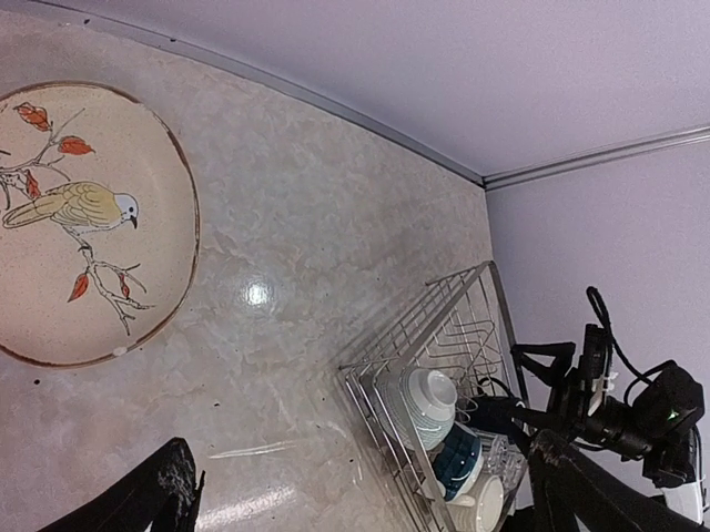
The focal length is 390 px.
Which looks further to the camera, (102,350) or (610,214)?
(610,214)

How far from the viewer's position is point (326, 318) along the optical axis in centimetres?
45.8

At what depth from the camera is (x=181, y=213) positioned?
11.07 inches

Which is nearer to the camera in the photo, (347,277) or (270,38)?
(270,38)

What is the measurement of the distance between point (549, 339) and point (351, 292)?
0.578 m

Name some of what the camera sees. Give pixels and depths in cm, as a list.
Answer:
- top plate [144,277]: 26.0 cm
- bird [72,205]: 21.8 cm

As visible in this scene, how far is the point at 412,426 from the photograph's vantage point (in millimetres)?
378

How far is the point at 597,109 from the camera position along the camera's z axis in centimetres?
56.4

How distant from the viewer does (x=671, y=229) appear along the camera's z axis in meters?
0.647

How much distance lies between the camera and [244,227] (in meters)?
0.391

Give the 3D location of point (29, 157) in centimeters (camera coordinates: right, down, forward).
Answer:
(-22.0, -7.3, 19.2)

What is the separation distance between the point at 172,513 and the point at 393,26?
1.534ft

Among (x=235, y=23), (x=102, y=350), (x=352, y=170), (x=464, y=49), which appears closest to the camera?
(x=102, y=350)

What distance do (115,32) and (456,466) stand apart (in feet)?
2.016

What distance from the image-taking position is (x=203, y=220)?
0.357 meters

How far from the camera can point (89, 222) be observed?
0.751ft

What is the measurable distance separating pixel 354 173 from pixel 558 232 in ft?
1.839

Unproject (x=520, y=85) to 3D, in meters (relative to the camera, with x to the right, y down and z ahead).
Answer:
(0.248, -0.273, 0.512)
